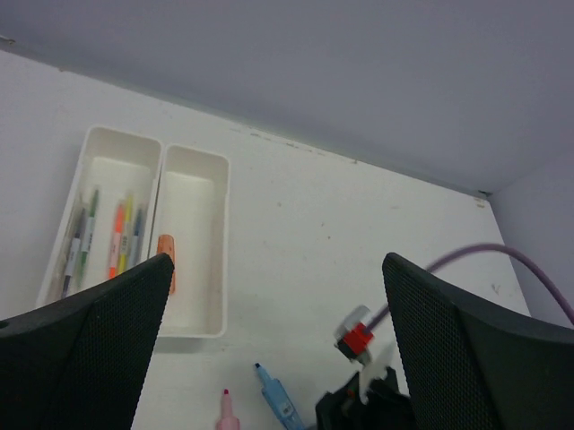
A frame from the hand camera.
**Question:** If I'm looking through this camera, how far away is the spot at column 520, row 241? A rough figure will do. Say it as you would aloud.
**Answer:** eighty-nine centimetres

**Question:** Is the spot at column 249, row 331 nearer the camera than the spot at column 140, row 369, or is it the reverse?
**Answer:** the spot at column 140, row 369

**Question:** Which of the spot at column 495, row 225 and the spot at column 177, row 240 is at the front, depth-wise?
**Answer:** the spot at column 177, row 240

